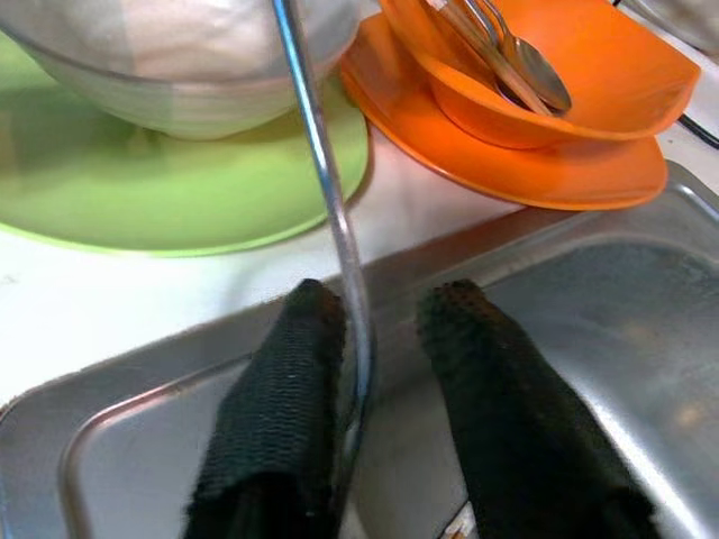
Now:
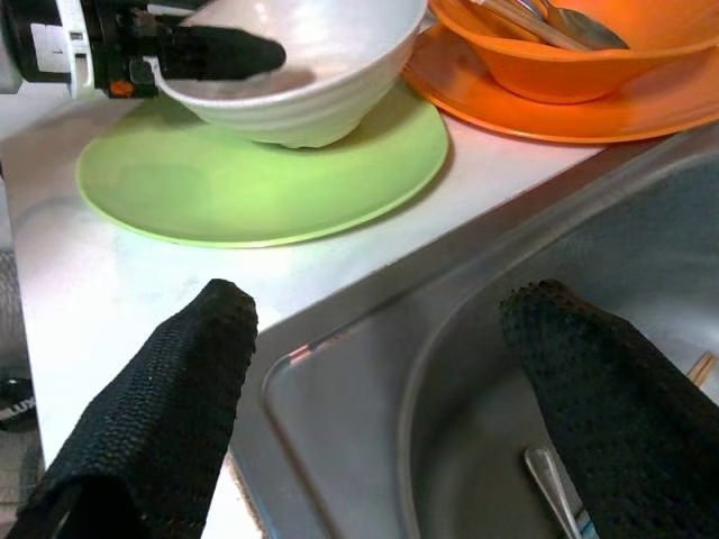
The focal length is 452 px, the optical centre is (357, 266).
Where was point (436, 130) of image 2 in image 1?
[357, 150]
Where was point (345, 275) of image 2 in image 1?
[214, 307]
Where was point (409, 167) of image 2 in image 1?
[317, 187]
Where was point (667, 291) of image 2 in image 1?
[546, 342]
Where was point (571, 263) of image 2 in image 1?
hidden
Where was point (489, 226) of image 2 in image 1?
[389, 274]
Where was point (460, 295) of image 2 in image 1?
hidden
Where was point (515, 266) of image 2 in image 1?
[405, 325]
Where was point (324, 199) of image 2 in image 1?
[208, 205]
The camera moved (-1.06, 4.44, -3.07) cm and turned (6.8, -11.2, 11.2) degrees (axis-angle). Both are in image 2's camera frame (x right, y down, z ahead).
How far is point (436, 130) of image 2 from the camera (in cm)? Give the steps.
Match in image 1: (357, 150)
Lens distortion: small
Without the rotation = (357, 150) rotated by (-6.8, 11.2, -11.2) degrees = (428, 198)
Disparity in y = 198 − 130 = 68 px
Pixels from centre = 198 − 266 = -68 px
Depth = (focal length × move down − pixels from centre × move ahead) / disparity = (452 × 4.44 − (-68) × (-3.07)) / 68 = (2006.88 − 208.76) / 68 = 1798.12 / 68 = 26.4 cm
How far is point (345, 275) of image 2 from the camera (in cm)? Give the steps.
Match in image 1: (214, 307)
Lens distortion: small
Without the rotation = (214, 307) rotated by (-6.8, 11.2, -11.2) degrees = (320, 377)
Disparity in y = 377 − 275 = 102 px
Pixels from centre = 377 − 266 = 111 px
Depth = (focal length × move down − pixels from centre × move ahead) / disparity = (452 × 4.44 − 111 × (-3.07)) / 102 = (2006.88 − (-340.77)) / 102 = 2347.65 / 102 = 23.0 cm
